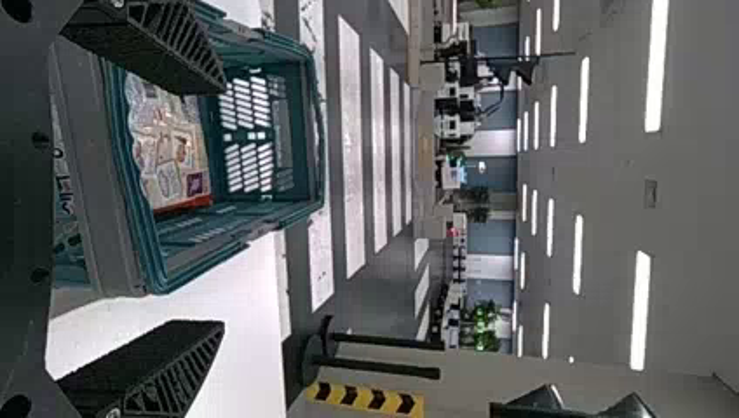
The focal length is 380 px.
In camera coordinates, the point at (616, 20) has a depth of 447 cm.
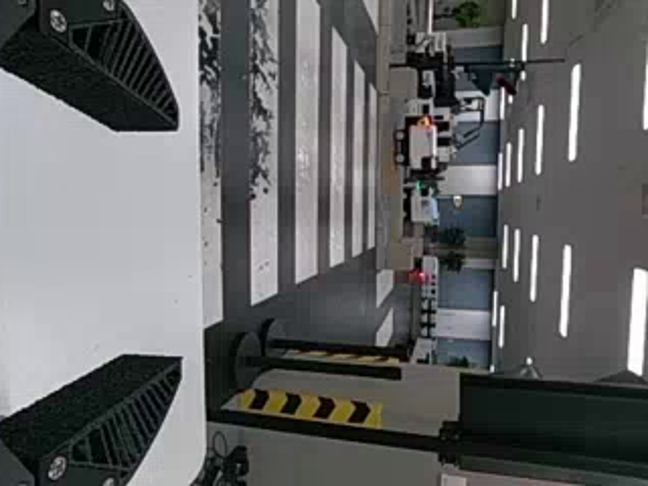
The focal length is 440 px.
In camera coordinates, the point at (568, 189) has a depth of 597 cm.
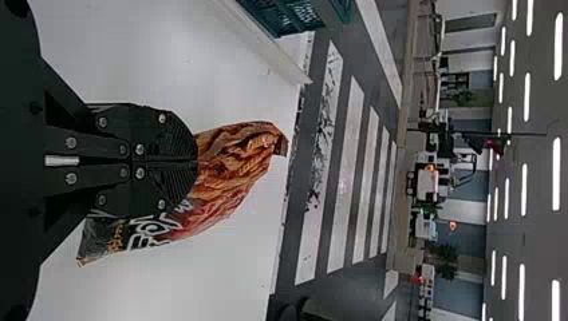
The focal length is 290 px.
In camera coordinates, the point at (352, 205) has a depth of 373 cm.
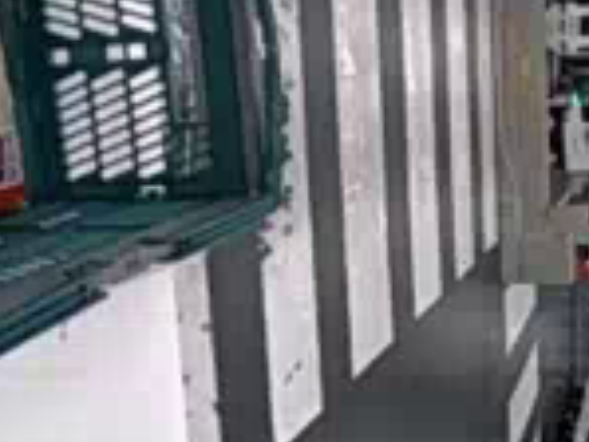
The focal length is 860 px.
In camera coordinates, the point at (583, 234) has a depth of 824 cm.
